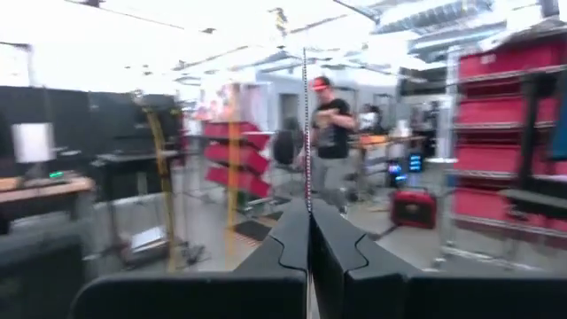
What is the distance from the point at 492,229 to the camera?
6.826 feet

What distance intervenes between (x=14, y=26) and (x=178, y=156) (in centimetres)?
174.0

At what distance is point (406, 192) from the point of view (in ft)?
10.768

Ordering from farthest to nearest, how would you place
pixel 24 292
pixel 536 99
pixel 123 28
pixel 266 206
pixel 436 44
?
pixel 436 44 → pixel 266 206 → pixel 123 28 → pixel 24 292 → pixel 536 99

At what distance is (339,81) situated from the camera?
5.068 meters

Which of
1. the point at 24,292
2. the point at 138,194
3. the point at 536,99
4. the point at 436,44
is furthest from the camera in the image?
the point at 436,44

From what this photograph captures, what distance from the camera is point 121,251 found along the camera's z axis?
95.09 inches

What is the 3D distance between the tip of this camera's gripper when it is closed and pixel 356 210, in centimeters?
381.7

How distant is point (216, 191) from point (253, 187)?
1075mm

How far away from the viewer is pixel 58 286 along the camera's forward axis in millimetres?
1711

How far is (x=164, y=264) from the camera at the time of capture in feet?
7.926

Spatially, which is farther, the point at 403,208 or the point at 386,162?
the point at 386,162

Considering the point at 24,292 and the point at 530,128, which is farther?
the point at 24,292

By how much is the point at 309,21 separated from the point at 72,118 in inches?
145.40

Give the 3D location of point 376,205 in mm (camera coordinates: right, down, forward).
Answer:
(1252, 588, 3946)

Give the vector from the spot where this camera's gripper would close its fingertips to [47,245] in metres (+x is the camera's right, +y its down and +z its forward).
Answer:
(-1.430, 0.478, 1.582)

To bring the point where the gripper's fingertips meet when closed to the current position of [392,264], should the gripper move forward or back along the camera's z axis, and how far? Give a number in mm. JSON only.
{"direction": "back", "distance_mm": 51}

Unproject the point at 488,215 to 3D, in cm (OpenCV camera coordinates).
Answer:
(144.2, 38.0, 202.3)

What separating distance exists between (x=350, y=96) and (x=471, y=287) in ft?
17.265

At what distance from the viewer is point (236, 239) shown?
2.981 m

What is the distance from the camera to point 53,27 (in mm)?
2591

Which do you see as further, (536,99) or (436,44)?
(436,44)

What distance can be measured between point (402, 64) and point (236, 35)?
9.183 ft

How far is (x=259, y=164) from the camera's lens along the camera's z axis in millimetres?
3728

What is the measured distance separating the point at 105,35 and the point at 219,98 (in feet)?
4.579

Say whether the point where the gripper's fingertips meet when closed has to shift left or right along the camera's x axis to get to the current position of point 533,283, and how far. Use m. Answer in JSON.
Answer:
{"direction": "right", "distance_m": 0.020}

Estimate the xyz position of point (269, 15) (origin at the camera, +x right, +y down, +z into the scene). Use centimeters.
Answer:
(-25.0, -227.9, 443.9)
